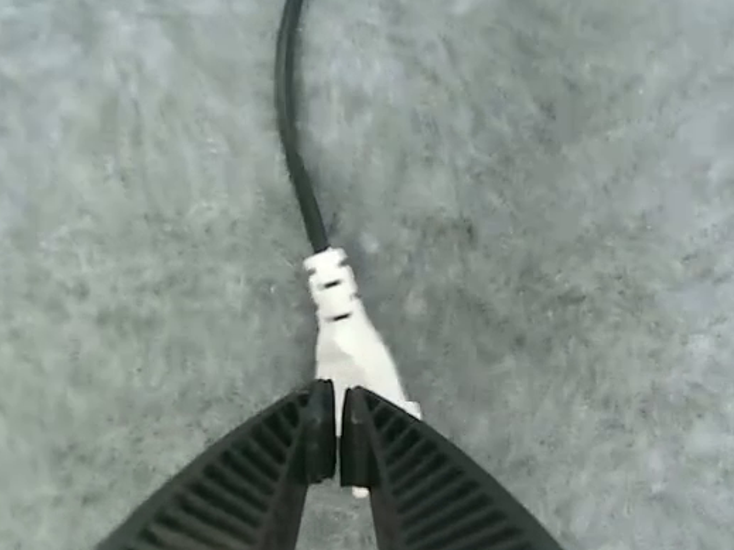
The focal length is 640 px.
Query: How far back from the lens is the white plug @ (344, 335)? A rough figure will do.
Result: Approximately 5 inches.
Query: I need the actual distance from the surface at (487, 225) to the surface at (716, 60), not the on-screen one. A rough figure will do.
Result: Approximately 3 inches.
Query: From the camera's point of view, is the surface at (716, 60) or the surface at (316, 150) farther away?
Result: The surface at (716, 60).
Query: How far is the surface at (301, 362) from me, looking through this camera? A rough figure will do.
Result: Approximately 6 inches.
